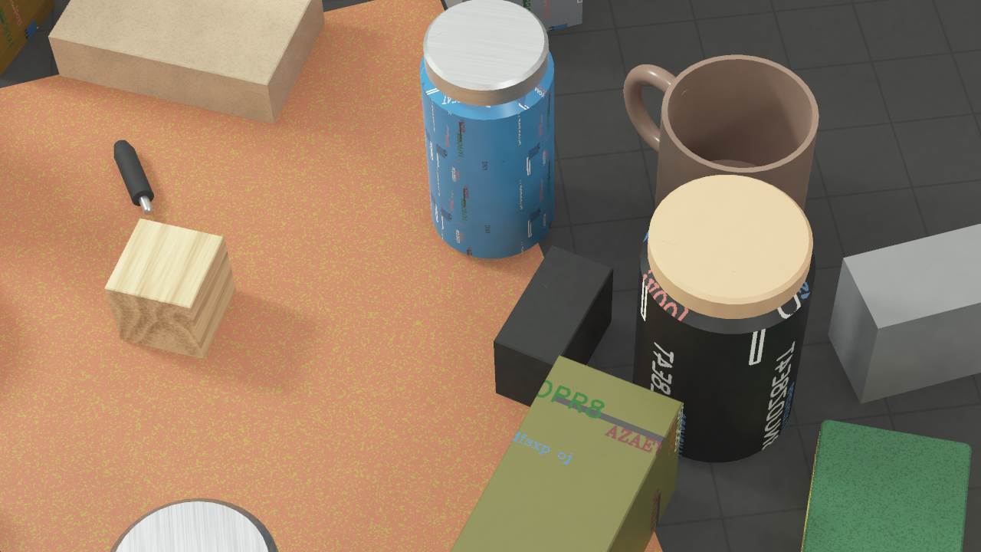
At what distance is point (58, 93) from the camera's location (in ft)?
3.601

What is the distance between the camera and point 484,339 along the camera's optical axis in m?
0.989

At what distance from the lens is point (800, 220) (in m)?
0.859

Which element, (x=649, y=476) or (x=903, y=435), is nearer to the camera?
(x=649, y=476)

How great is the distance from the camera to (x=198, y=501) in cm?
81.0

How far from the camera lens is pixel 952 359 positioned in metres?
0.952

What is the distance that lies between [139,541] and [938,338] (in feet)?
1.292

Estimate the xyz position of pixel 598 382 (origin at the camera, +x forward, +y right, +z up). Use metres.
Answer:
(0.877, 0.049, -0.048)

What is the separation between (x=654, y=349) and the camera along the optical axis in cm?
88.8

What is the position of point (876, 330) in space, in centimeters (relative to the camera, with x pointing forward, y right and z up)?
(91.1, 18.2, -2.6)

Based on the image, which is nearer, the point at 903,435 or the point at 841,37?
the point at 903,435

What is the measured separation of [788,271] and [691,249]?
0.142ft

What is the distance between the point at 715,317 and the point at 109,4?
43.5cm

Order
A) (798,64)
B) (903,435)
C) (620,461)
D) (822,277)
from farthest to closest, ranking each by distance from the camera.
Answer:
(798,64), (822,277), (903,435), (620,461)

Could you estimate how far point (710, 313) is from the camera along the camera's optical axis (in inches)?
33.21

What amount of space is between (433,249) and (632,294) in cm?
10.9

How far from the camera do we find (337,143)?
1.070 metres
